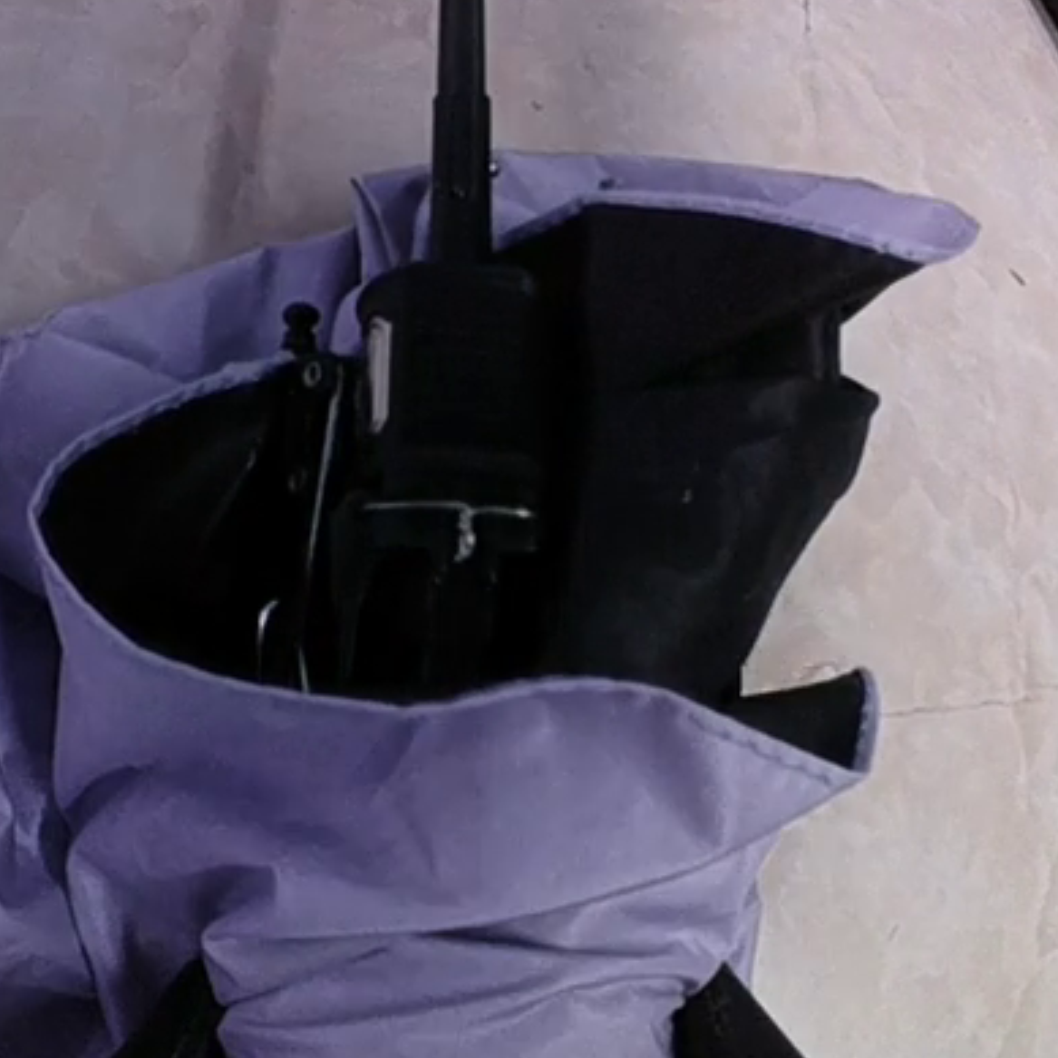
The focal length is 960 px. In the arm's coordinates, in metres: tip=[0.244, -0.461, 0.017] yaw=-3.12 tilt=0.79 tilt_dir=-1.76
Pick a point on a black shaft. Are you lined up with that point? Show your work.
Black shaft: at (461, 110)
Where the gripper would land if it went straight down: (446, 1001)
Error right in the picture ≈ -0.003 m
Error up in the picture ≈ 0.088 m
Picture right, in the arm's axes = (cos(yaw), sin(yaw)) = (cos(-3.12), sin(-3.12)) = (-1.000, -0.022)
Picture up, in the arm's axes = (-sin(yaw), cos(yaw)) = (0.022, -1.000)
Move = error right × picture right + error up × picture up = -0.003 × (-1.000, -0.022) + 0.088 × (0.022, -1.000) = (0.005, -0.088) m
New position = tip + move = (0.244, -0.461) + (0.005, -0.088) = (0.249, -0.549) m
Length of the move = √(0.005² + (-0.088)²) = 0.088 m
Lined up (within 0.02 m)? 0.088 ≥ 0.02, so no
